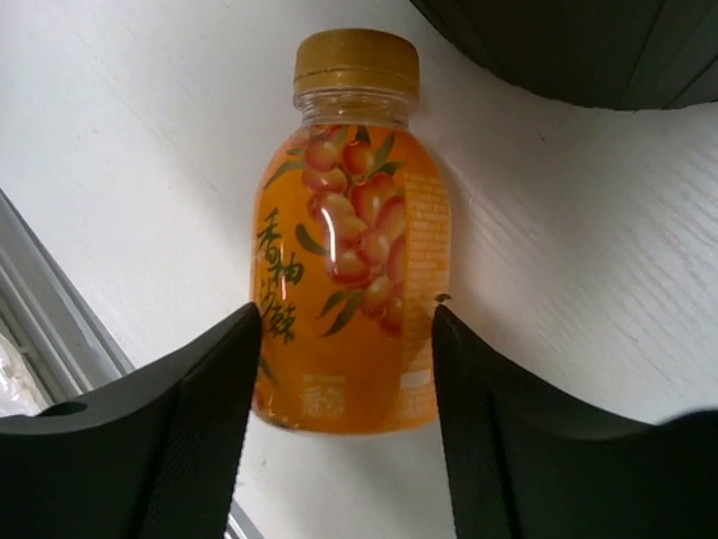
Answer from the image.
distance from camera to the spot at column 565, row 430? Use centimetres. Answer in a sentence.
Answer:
From where the picture was taken, the spot at column 565, row 430 is about 6.6 centimeters away.
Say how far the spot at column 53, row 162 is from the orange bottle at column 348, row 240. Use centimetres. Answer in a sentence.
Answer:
The distance of the spot at column 53, row 162 from the orange bottle at column 348, row 240 is about 20.6 centimeters.
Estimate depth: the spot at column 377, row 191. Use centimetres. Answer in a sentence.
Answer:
The z-distance from the camera to the spot at column 377, row 191 is 13.6 centimeters.
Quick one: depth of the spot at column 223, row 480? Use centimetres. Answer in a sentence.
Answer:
Along the camera's viewing axis, the spot at column 223, row 480 is 11.4 centimeters out.
